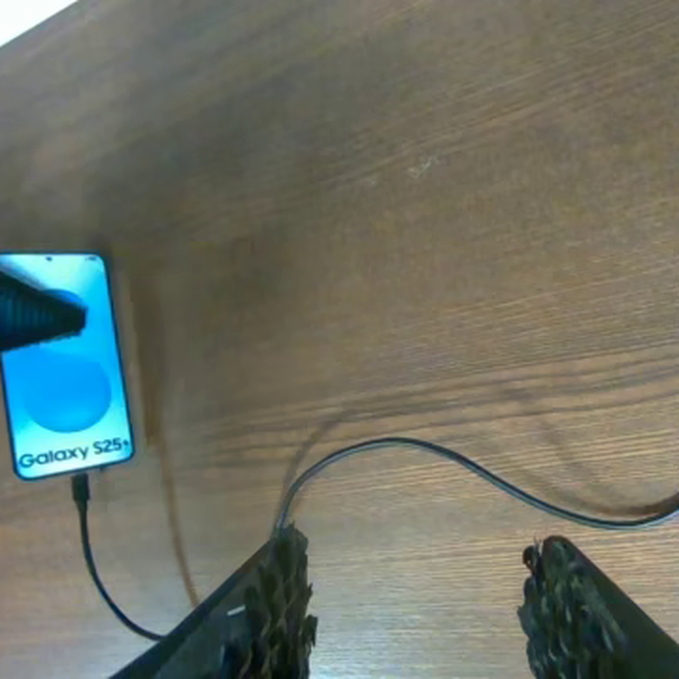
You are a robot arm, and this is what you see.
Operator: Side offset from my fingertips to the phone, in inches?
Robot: 10.2 left
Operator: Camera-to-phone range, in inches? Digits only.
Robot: 16.8
